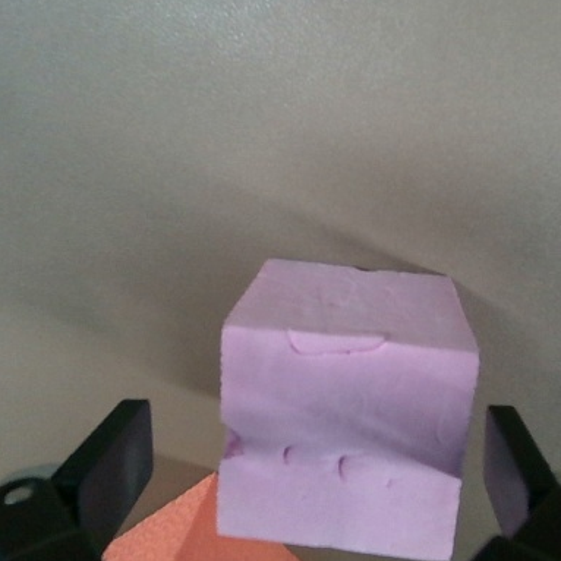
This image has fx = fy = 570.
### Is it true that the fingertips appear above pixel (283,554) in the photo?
Yes.

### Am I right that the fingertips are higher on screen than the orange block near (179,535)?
Yes.

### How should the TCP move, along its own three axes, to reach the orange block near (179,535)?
Left 4.7 cm; down 4.3 cm; forward 1.7 cm.

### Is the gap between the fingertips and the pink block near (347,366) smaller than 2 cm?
No.

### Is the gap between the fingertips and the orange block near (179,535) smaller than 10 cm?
Yes.

